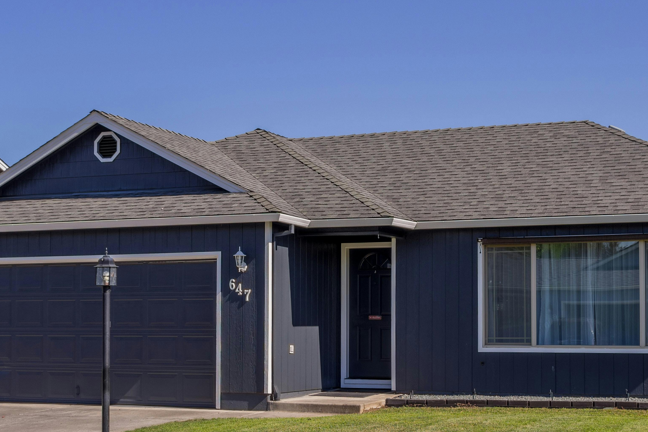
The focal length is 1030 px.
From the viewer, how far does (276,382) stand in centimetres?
1575

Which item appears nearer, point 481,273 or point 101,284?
point 101,284

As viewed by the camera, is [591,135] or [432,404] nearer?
[432,404]

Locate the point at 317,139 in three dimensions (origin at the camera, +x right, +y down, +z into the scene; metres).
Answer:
(-0.13, -1.57, 21.22)

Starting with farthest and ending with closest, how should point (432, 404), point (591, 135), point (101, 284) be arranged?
point (591, 135) > point (432, 404) > point (101, 284)

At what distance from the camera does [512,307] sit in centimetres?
1629

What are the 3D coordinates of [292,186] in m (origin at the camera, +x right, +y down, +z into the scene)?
(-0.55, -0.51, 17.98)

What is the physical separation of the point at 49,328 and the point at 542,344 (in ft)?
26.6

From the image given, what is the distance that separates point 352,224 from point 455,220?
5.45 ft

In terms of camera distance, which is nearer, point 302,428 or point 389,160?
point 302,428

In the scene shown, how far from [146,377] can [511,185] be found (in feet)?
22.4

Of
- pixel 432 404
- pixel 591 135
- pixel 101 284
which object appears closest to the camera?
pixel 101 284

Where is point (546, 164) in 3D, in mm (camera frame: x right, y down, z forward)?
(3879, -892, 17904)

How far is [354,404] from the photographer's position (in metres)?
15.1

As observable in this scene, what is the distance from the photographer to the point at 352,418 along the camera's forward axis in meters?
14.1

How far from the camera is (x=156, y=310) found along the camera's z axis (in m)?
16.5

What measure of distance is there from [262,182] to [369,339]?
11.0ft

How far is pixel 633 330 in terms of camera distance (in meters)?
15.6

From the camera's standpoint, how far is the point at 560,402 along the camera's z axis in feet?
49.3

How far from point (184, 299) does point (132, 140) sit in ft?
10.4

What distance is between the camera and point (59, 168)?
722 inches

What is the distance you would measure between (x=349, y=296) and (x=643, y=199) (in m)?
5.11

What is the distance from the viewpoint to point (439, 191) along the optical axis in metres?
17.8
